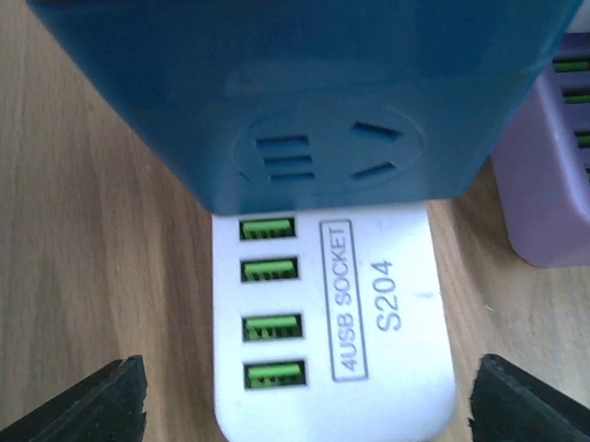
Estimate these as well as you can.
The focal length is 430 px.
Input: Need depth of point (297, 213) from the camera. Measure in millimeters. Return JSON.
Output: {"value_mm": 96}
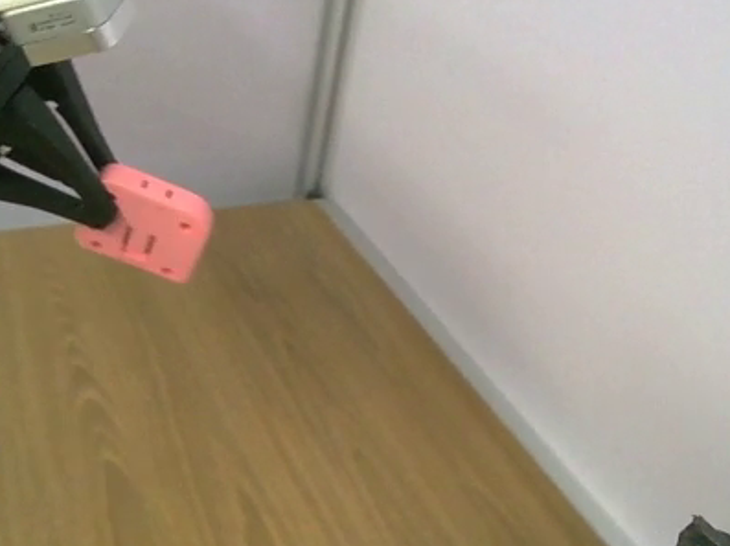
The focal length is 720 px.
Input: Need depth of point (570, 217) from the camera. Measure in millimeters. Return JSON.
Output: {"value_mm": 516}
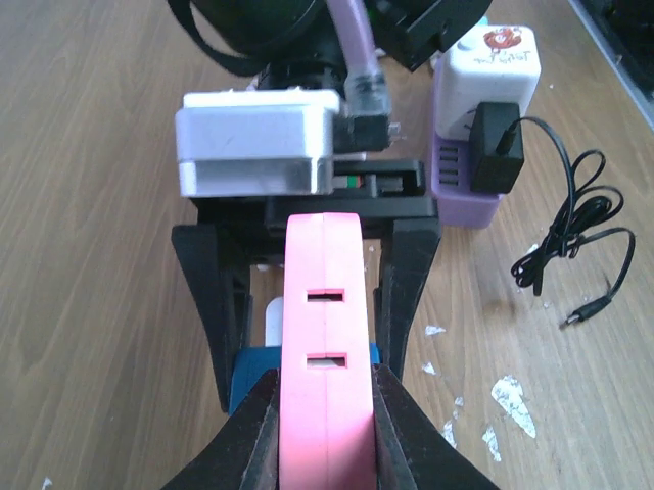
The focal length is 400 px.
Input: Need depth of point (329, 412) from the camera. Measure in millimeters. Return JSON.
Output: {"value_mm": 69}
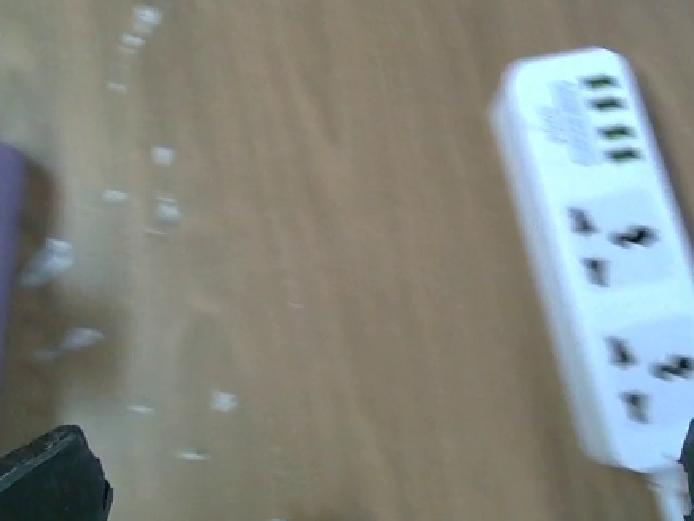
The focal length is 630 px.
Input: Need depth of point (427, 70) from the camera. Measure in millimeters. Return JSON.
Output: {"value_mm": 274}
